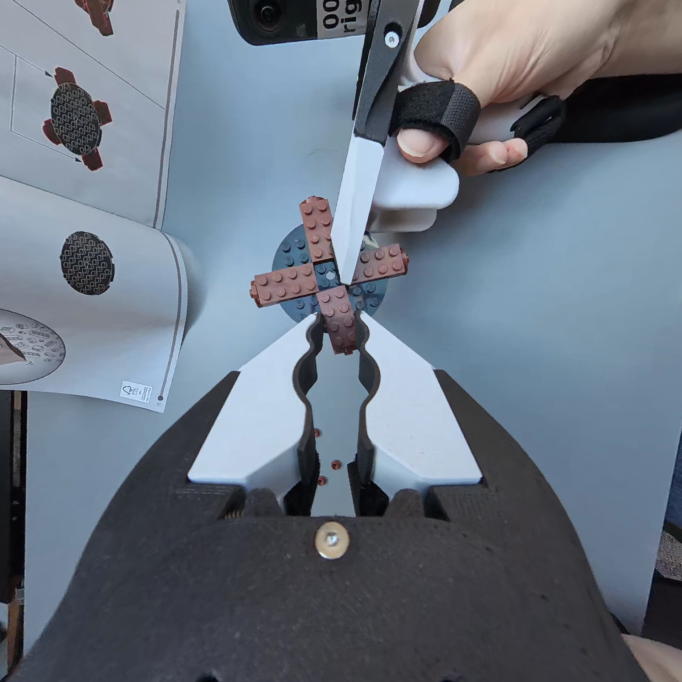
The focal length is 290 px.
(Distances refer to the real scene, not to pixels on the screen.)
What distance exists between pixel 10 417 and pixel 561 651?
45.5 cm

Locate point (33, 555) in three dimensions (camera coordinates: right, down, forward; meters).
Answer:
(-0.328, 0.228, 0.305)

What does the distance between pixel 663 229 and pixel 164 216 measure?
15.76 inches

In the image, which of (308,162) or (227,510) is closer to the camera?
(227,510)

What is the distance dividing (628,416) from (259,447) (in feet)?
0.929

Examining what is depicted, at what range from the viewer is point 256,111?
244 mm

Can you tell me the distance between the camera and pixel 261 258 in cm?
25.2

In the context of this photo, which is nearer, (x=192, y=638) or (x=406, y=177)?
(x=192, y=638)

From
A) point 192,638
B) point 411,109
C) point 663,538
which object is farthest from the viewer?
point 663,538

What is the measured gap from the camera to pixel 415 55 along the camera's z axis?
0.153 meters

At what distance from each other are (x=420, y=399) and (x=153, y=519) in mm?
69

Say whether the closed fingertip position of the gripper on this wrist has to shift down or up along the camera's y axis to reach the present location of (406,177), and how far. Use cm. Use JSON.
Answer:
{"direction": "up", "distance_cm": 6.8}

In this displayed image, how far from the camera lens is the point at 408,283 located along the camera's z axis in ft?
0.774

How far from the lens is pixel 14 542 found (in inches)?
12.22

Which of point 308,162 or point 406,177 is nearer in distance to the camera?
point 406,177

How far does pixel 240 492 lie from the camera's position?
63 millimetres

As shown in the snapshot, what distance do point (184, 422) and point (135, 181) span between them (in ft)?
0.843

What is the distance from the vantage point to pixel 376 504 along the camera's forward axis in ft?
0.852

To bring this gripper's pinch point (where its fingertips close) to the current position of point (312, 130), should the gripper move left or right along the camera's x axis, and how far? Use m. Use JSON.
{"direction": "left", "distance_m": 0.023}

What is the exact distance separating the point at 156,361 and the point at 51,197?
13.9 cm

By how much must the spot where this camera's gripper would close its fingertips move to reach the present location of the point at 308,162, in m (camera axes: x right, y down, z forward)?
(-0.027, -0.136, 0.088)

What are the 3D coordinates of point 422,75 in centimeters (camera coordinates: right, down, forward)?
(4.3, -14.0, 15.1)

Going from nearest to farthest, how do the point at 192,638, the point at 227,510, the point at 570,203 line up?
the point at 192,638, the point at 227,510, the point at 570,203

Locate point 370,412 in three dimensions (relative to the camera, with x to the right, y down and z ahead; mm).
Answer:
(8, 20, 80)

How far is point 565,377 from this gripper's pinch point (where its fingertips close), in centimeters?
19.4

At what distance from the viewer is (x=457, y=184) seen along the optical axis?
146 millimetres

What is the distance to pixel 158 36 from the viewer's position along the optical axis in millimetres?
234
